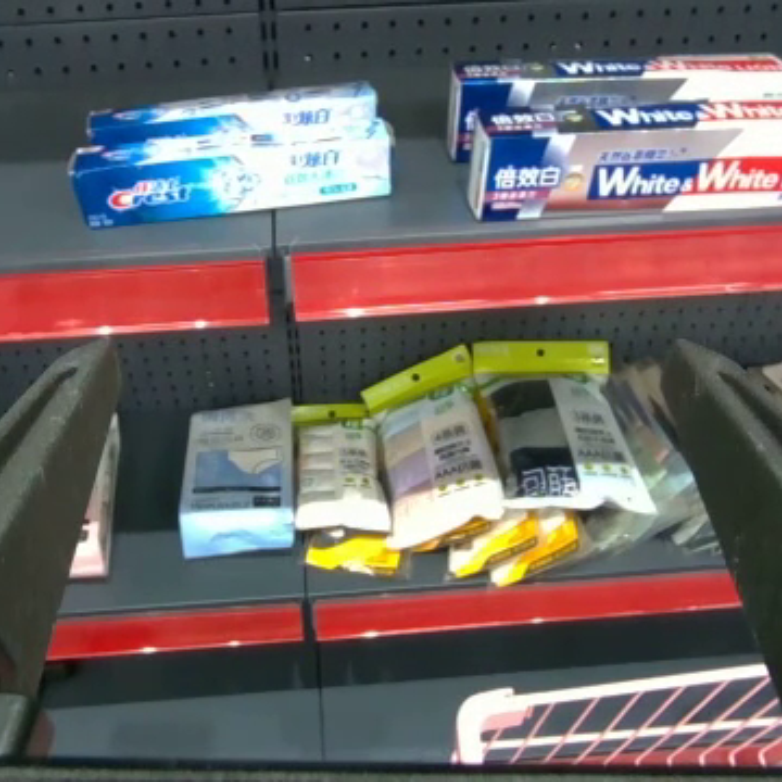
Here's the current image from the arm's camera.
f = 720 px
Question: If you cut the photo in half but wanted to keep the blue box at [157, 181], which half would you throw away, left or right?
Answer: right

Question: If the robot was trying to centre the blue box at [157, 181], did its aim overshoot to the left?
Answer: no

